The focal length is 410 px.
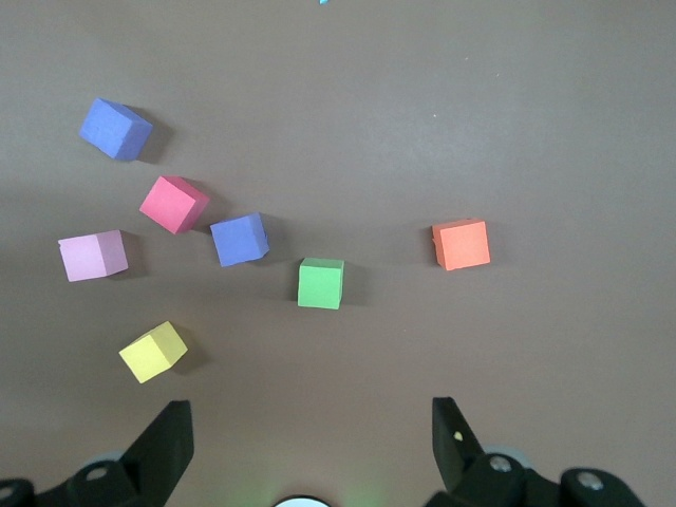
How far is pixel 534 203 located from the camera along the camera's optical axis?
23.57 inches

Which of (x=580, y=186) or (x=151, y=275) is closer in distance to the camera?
(x=580, y=186)

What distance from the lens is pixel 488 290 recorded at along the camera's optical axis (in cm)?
62.7

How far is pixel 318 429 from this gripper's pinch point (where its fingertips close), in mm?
570

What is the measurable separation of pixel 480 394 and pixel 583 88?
18.98 inches

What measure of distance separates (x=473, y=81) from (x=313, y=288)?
370mm

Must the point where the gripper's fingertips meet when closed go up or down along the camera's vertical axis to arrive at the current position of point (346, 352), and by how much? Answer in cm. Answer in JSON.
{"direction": "down", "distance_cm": 9.6}

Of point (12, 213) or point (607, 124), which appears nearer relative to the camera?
point (607, 124)

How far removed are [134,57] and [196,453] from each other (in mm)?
645

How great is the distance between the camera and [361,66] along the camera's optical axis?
0.576m

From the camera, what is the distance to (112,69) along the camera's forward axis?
0.594 m

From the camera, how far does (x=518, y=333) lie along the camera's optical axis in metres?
0.636

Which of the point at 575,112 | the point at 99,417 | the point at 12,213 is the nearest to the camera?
the point at 575,112

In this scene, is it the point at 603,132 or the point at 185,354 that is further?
the point at 185,354

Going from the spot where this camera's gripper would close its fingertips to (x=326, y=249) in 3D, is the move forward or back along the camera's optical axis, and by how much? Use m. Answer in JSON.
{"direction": "forward", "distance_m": 0.464}

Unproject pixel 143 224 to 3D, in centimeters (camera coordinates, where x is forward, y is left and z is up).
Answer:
(63.6, 30.8, 4.8)

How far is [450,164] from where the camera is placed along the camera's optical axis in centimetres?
59.5

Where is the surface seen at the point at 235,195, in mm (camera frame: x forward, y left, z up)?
(620, 160, 90)

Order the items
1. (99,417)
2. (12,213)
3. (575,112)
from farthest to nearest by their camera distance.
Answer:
(99,417) → (12,213) → (575,112)

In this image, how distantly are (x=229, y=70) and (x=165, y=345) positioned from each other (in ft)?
1.379

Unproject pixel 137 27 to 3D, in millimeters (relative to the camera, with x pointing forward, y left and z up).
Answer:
(581, 291, 327)

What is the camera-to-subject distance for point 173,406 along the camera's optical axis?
145 millimetres

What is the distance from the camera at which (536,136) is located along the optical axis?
1.907 ft

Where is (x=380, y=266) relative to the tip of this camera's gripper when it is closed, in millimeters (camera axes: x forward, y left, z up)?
(465, -73, 42)

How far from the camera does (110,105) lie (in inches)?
21.63

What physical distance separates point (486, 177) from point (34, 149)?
0.685m

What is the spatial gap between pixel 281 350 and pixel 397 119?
39.8 centimetres
